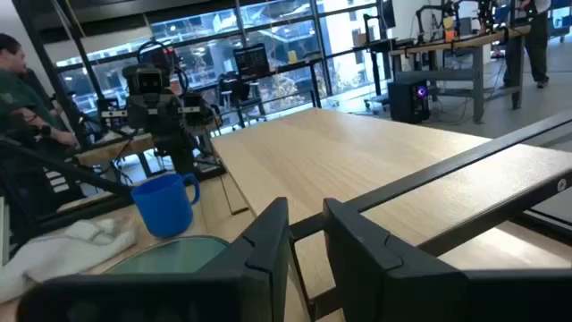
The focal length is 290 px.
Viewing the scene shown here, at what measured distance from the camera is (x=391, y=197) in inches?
7.45

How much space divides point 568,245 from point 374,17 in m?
3.941

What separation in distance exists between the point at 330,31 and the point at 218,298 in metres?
4.357

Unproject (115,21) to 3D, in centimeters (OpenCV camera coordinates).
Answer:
(-193.5, -159.9, 331.8)

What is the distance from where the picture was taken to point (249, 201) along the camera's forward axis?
9.31 inches

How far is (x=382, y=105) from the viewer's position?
356.3 centimetres

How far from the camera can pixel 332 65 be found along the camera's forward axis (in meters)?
4.014

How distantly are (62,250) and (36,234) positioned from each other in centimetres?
25.3

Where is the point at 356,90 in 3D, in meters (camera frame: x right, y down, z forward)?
(1.048, -1.013, 4.205)

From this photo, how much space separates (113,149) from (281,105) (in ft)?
8.053

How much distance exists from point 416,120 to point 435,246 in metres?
3.080

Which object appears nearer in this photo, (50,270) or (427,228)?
(427,228)

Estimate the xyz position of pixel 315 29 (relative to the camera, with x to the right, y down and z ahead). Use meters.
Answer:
(0.422, -1.774, 3.906)

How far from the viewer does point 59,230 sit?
661 mm

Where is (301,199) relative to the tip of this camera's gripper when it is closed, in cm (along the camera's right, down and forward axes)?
(0.3, 1.0, 11.0)

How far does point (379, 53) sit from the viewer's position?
12.051ft

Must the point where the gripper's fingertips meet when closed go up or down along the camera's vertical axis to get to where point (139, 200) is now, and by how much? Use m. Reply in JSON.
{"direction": "down", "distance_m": 0.047}

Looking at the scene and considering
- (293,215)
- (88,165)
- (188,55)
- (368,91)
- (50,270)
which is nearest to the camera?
(293,215)

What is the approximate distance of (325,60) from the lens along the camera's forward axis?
396.6cm

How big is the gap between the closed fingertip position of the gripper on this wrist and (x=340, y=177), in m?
0.131

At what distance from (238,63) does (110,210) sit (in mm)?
3072

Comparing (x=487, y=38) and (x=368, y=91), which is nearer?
(x=487, y=38)

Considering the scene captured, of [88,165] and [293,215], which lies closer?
[293,215]

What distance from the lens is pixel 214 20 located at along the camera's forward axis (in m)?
3.578

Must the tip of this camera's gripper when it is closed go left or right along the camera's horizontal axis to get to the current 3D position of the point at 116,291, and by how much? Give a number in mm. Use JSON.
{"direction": "left", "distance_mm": 30}

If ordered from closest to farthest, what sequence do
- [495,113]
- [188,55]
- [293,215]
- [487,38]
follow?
[293,215] → [487,38] → [495,113] → [188,55]

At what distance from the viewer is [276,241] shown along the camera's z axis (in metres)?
0.071
